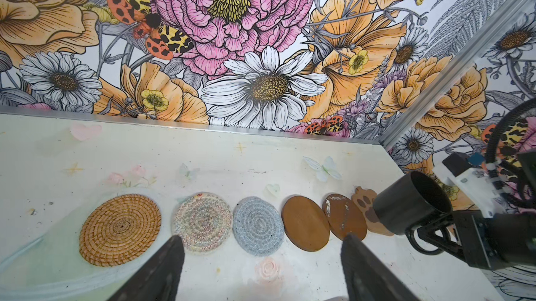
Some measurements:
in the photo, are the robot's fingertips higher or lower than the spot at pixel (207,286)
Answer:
Higher
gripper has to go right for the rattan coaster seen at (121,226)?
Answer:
Nope
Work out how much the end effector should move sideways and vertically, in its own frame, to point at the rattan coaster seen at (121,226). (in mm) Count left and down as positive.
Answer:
[225, 181]
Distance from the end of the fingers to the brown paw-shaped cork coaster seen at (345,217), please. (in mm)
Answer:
442
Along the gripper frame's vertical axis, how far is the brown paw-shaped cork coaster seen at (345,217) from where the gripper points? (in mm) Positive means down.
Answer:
287
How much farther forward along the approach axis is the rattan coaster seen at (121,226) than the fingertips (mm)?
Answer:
165
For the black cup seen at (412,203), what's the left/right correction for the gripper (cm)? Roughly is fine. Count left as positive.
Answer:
-26
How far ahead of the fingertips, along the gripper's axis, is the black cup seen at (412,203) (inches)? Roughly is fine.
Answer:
8
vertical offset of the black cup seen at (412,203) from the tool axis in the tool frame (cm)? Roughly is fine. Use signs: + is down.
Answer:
17
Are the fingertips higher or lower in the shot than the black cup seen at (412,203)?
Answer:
Lower
